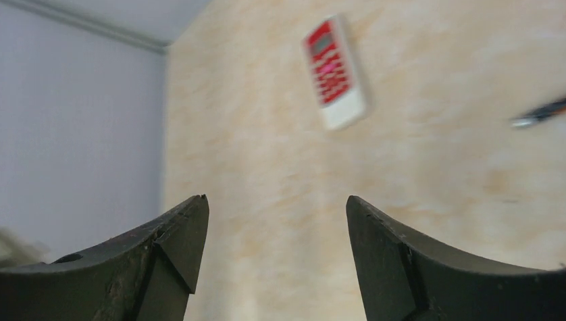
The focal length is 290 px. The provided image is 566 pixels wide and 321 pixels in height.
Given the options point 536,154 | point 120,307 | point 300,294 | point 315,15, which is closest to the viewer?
point 120,307

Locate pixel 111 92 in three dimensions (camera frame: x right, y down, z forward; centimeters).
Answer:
(-42.5, -16.9, 72.1)

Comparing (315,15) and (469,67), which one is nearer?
(469,67)

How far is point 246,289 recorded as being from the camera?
43.3 cm

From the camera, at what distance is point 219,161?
1.724 ft

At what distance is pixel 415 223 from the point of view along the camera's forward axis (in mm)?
258

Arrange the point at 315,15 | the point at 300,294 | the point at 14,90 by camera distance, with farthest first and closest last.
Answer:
the point at 14,90 → the point at 315,15 → the point at 300,294

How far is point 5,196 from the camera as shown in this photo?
567mm

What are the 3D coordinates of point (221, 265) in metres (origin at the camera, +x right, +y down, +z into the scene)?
(-0.104, 0.177, 0.492)

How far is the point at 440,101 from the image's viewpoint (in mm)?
251

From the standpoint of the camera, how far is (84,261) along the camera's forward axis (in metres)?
0.068

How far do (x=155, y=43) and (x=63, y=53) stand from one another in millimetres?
217

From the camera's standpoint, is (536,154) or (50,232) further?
(50,232)

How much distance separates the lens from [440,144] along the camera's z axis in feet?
0.814

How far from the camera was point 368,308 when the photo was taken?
4.43 inches

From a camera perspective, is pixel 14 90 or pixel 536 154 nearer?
pixel 536 154

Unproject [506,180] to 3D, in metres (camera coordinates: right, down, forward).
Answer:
(0.165, 0.014, 0.212)

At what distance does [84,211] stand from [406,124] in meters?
0.689

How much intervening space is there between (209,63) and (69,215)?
44.8cm

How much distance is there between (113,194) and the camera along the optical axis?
691 mm

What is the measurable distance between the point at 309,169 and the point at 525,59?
0.225 meters

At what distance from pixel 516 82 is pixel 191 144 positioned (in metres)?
0.547

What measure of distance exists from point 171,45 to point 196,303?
63.1cm
